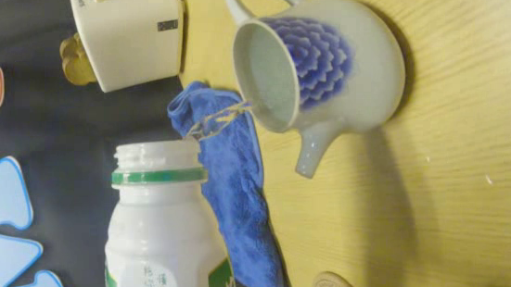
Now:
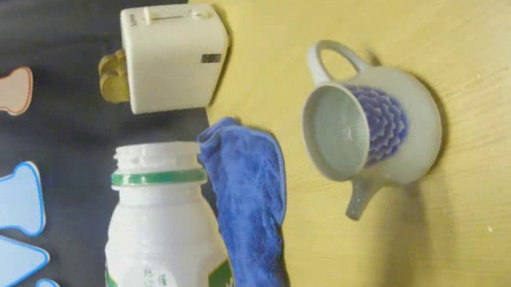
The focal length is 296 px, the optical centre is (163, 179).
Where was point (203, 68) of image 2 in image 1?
[162, 36]
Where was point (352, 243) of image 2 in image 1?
[331, 202]
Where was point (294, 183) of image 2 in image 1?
[265, 142]
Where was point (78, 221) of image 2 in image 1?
[65, 208]
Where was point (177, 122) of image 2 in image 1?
[154, 96]
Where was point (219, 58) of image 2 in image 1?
[176, 24]
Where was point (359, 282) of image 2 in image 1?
[345, 247]
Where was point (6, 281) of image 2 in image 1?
[6, 278]
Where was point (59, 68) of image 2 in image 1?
[23, 59]
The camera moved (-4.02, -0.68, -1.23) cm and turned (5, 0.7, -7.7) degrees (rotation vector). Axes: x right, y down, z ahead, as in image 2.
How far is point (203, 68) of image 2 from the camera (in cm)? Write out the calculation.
Match in image 1: (162, 36)
Lens distortion: too large to triangulate
Depth by eye: about 42.3 cm
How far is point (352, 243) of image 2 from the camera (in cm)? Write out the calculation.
Match in image 1: (331, 202)
Lens distortion: too large to triangulate
Depth by eye: about 21.6 cm
